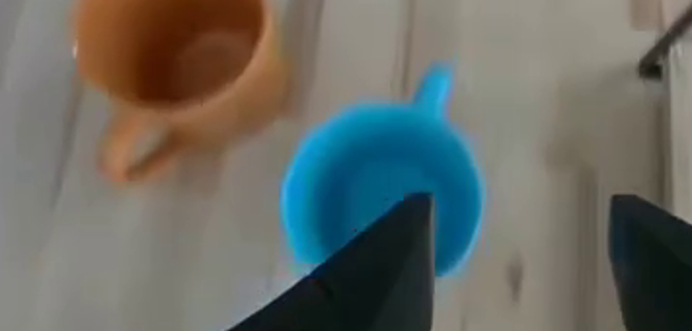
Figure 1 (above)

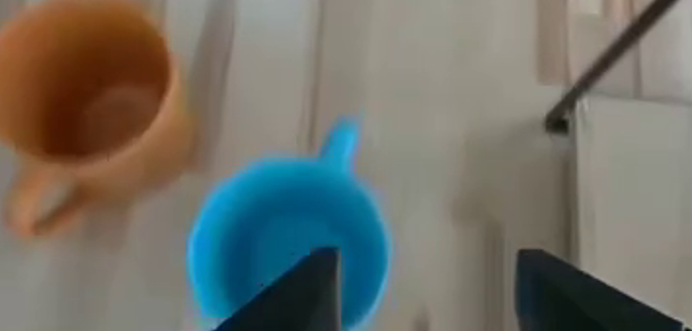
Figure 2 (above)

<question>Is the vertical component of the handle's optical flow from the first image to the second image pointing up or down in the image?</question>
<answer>down</answer>
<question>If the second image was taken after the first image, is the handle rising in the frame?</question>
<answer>no</answer>
